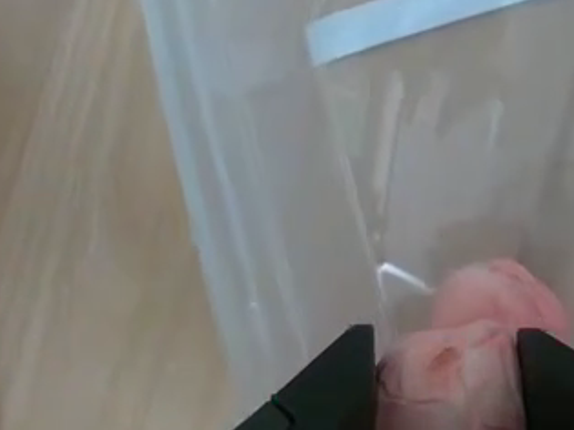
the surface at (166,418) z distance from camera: 6.4 inches
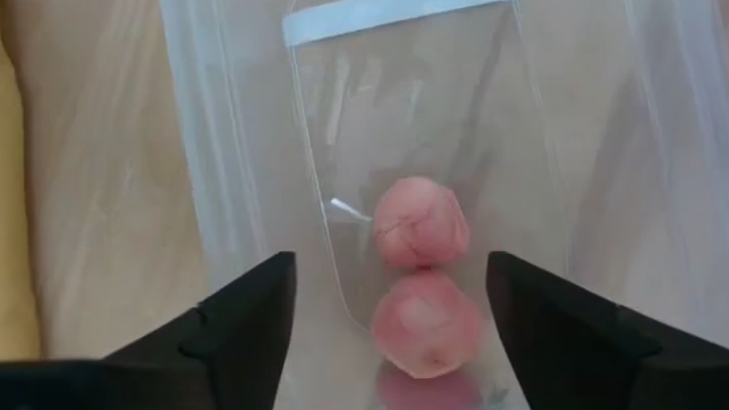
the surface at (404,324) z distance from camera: 4.7 inches
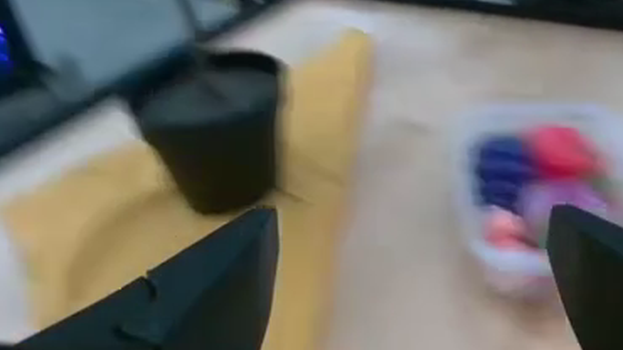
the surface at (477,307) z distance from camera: 13.1 inches
